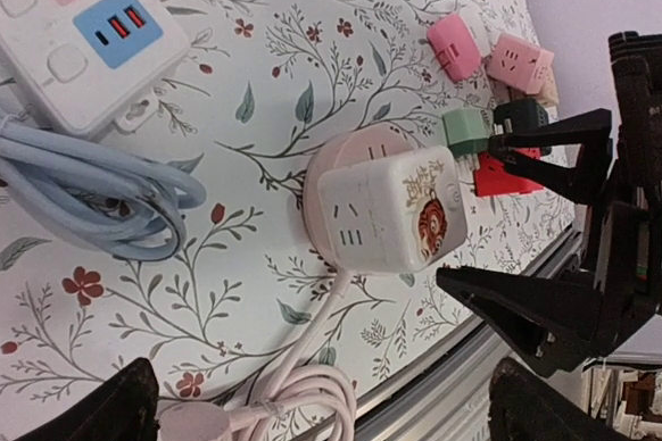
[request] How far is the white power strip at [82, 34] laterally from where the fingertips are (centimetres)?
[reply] Left: 10.9 centimetres.
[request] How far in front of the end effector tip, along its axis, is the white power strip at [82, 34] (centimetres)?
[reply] 9.5 centimetres.
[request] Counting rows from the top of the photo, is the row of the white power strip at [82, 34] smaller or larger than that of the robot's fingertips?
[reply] Smaller.
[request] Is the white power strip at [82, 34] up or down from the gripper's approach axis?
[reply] Up.
